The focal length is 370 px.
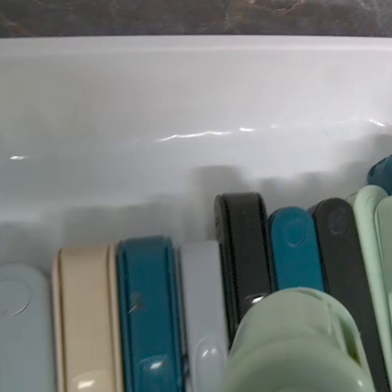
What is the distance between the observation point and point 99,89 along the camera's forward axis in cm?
20.6

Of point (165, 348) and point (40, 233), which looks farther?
point (40, 233)

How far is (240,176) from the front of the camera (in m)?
0.25

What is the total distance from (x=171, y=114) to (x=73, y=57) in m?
0.06

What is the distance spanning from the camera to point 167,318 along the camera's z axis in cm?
19.5

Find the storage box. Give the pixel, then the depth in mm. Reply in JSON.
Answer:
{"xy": [129, 76], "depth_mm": 201}

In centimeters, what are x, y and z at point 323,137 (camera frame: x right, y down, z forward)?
(9.5, -4.2, 26.1)

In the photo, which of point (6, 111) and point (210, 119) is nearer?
point (6, 111)

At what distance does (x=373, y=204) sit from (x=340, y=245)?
0.124ft

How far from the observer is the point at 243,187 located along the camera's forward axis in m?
0.25

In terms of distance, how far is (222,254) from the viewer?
0.679 feet

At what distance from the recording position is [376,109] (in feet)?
0.84

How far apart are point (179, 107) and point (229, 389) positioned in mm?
184

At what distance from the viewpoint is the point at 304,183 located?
0.25 metres

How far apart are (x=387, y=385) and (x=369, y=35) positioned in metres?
0.26

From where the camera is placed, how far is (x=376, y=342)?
0.673 ft

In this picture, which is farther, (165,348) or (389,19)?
(389,19)

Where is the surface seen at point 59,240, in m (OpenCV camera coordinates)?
(-0.071, 0.024, 0.231)
